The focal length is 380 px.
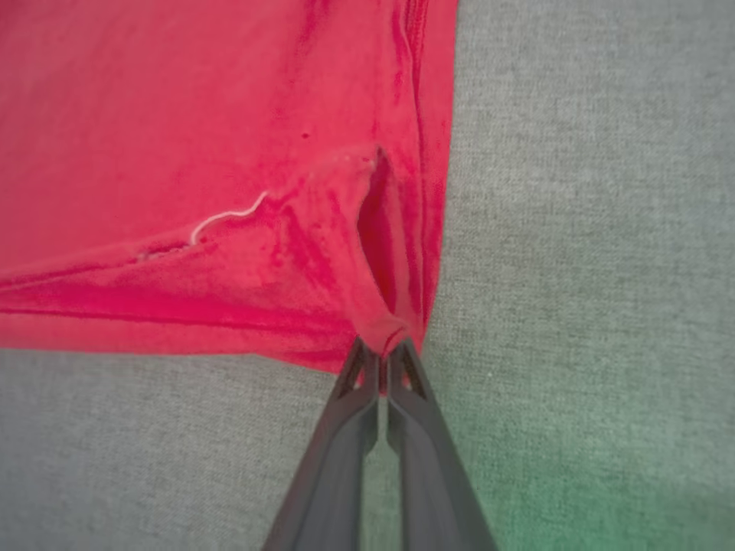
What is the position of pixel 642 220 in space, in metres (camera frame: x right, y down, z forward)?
(0.074, -0.015, 0.098)

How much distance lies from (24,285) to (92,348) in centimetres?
4.7

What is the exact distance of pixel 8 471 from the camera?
0.142 m

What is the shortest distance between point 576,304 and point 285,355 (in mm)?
84

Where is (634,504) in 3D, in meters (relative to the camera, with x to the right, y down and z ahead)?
(0.064, 0.055, 0.086)

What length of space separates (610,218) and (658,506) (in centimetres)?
7.2

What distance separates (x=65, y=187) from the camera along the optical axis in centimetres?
16.5

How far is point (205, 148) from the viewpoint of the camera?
14.8cm

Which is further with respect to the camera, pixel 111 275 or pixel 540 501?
pixel 111 275

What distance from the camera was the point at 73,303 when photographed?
14.4 centimetres

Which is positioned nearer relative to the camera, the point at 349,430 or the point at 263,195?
the point at 349,430

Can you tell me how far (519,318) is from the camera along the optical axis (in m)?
0.103

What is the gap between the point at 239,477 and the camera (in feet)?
0.378

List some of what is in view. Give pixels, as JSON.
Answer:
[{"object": "loose white thread", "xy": [220, 216]}]

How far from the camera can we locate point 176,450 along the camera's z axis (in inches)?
4.85

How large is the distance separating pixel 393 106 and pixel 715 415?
0.393 ft

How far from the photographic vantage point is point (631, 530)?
0.085 metres

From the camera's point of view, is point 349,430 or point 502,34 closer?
point 349,430
